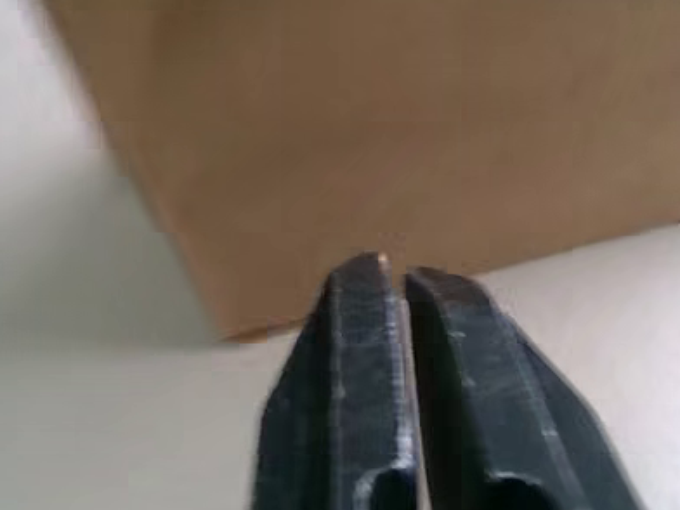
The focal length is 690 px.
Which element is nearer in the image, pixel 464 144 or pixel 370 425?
pixel 370 425

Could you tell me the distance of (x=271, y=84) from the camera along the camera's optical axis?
13.7 centimetres

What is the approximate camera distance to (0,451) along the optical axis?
0.202 metres

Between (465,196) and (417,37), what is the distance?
0.195 feet

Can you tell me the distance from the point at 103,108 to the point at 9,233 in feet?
0.421

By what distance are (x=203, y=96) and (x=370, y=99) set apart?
36 mm

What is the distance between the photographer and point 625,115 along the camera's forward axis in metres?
0.180

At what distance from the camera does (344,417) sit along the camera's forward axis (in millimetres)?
63

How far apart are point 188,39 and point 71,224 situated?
5.27 inches

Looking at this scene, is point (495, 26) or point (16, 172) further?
point (16, 172)

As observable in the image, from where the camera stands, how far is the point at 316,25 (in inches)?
5.08

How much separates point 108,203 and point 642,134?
17.5cm

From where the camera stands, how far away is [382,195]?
0.173 m

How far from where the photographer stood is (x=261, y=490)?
0.206 feet

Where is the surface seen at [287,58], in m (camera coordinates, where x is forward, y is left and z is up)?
(0.133, 0.010, 0.039)

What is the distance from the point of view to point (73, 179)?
24.7 cm

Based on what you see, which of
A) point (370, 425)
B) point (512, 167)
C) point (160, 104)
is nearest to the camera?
point (370, 425)

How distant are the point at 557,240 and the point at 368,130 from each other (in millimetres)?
94

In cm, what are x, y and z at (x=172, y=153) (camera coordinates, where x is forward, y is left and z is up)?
(14.4, 3.5, 2.2)

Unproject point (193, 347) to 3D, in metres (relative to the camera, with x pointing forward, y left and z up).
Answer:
(0.215, 0.045, -0.029)

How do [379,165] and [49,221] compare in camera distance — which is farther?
[49,221]

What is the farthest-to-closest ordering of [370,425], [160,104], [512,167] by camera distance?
[512,167], [160,104], [370,425]

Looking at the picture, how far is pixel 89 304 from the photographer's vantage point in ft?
0.732
